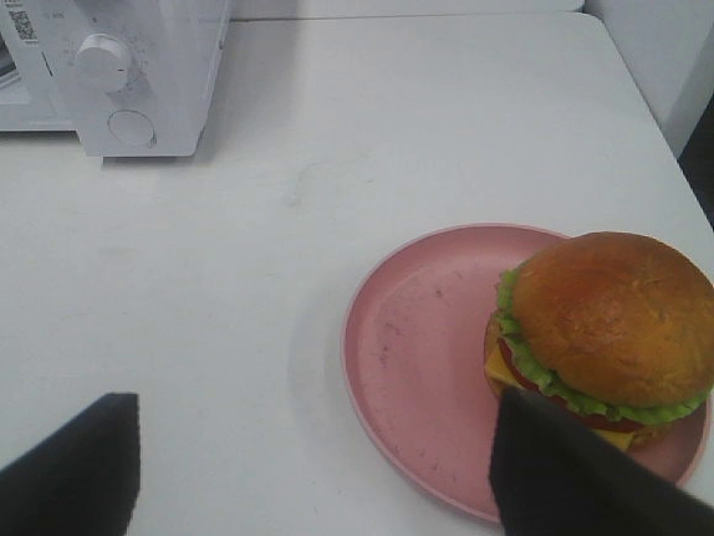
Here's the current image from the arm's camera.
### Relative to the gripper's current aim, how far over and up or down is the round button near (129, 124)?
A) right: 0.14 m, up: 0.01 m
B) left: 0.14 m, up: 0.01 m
B)

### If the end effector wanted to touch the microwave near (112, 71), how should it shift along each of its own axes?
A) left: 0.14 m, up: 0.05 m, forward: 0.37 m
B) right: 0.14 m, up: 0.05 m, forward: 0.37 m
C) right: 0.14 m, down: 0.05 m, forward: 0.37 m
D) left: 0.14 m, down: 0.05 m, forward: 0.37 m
A)

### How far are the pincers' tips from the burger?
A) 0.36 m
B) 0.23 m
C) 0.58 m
B)

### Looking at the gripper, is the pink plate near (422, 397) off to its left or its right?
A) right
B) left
A)

